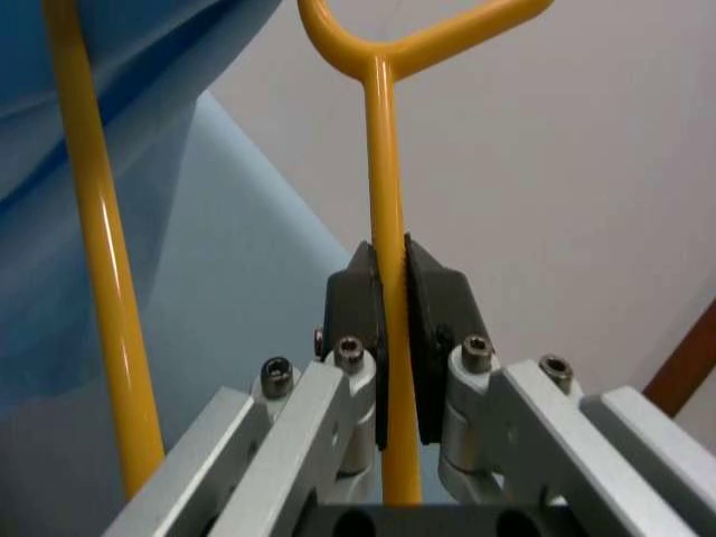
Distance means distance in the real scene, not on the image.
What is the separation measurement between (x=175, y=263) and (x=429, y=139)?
47.8 centimetres

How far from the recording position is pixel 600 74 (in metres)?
0.663

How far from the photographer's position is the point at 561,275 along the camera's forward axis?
0.662 metres

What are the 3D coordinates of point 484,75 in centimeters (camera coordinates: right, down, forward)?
(24.4, -27.5, 67.6)

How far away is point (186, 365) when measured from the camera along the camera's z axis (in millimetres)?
602

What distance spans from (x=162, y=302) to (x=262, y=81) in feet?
1.132

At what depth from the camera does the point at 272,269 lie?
601 mm

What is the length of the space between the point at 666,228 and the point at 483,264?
33.3cm

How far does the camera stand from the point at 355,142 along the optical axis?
674mm

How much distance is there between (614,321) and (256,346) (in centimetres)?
64.1

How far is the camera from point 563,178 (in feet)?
2.183

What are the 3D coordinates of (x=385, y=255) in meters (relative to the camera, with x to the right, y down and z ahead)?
(0.011, -0.004, 0.128)

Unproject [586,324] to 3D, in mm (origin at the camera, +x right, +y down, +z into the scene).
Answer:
(425, 73, 660)

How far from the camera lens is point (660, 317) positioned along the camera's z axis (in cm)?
65.4

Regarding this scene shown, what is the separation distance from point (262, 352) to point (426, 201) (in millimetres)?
356

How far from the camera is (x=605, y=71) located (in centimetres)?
66.2

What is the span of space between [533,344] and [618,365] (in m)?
0.158

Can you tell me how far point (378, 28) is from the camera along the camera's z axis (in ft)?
2.253
